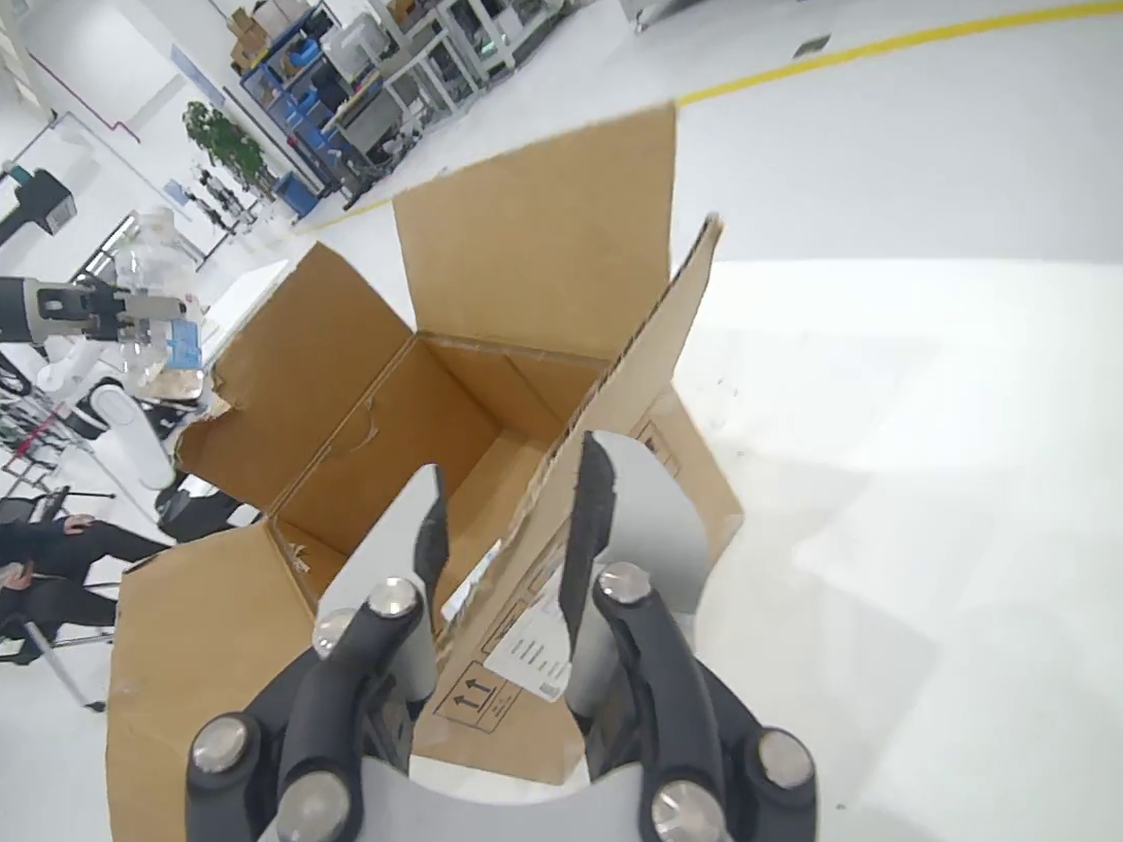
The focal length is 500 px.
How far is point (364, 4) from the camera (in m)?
4.409
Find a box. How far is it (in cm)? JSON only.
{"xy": [552, 315], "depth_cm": 31.4}
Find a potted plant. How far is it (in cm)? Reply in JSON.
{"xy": [226, 142], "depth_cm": 524.9}
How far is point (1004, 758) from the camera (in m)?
0.215
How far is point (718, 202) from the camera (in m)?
1.556
